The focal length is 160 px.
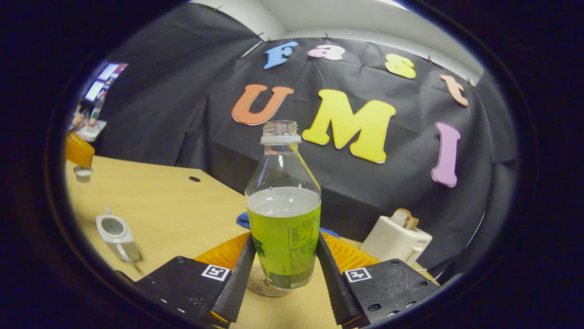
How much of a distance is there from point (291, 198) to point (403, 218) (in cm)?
42.0

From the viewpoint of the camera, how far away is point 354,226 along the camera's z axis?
499mm

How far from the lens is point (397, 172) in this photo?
480mm

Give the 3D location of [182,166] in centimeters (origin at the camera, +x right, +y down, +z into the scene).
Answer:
(-77.3, 1.6, 87.8)

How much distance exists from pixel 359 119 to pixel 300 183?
59.7 cm

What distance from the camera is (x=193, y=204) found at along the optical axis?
1.235 feet

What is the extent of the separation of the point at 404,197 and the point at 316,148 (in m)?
0.422

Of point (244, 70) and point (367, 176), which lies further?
point (244, 70)

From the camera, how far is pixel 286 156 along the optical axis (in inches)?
4.51

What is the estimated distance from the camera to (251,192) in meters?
0.112

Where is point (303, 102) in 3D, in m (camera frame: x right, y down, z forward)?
(0.056, -0.349, 0.697)

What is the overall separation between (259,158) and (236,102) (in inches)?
19.65

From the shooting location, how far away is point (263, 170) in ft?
0.375

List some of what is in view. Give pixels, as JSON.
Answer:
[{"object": "upright green-labelled clear plastic bottle", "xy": [282, 215]}, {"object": "teapot", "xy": [116, 236]}]

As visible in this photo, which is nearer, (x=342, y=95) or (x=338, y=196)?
(x=338, y=196)

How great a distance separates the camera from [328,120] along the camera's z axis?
0.625 meters

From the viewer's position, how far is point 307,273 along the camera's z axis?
122 mm

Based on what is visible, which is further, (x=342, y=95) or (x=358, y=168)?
(x=342, y=95)
